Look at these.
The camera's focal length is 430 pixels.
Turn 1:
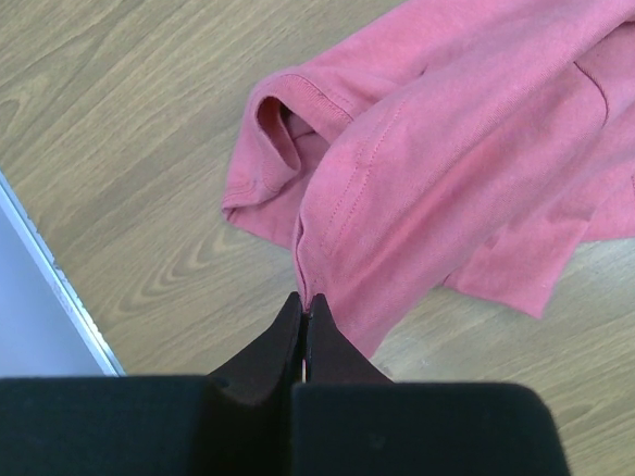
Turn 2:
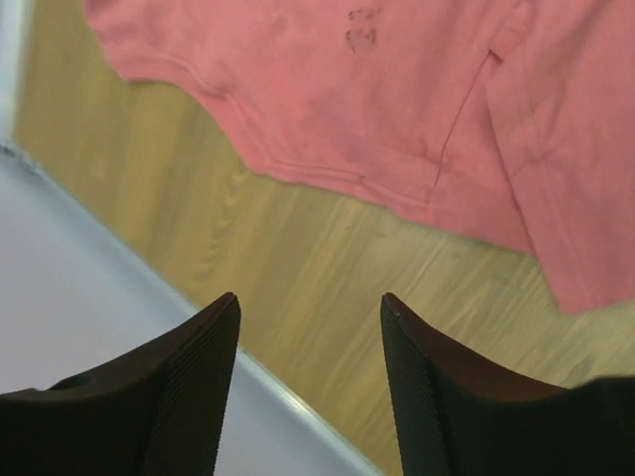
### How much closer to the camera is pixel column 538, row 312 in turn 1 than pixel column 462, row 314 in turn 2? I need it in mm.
49

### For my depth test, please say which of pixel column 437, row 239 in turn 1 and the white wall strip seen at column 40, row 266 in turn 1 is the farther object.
white wall strip seen at column 40, row 266 in turn 1

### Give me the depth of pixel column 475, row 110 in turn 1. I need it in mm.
199

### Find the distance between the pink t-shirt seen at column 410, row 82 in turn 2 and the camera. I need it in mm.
282

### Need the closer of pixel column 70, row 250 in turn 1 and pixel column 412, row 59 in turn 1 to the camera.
pixel column 412, row 59 in turn 1

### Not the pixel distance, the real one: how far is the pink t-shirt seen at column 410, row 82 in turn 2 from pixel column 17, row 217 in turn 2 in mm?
452

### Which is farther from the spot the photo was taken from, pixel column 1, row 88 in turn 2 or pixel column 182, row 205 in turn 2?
pixel column 1, row 88 in turn 2

